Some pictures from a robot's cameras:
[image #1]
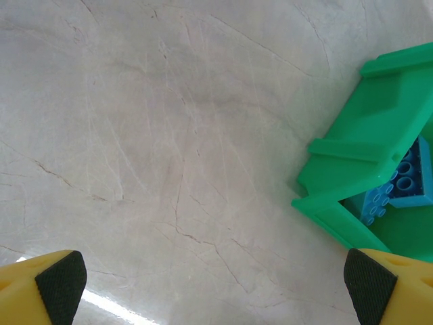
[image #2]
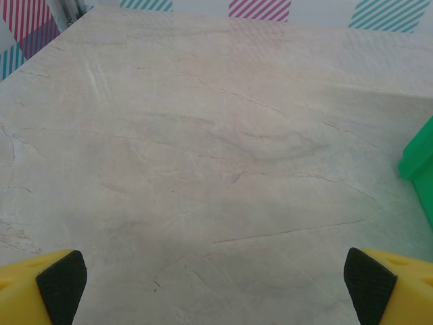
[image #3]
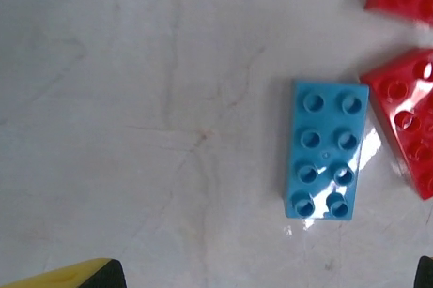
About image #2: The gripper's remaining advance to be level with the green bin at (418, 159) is 10 cm.
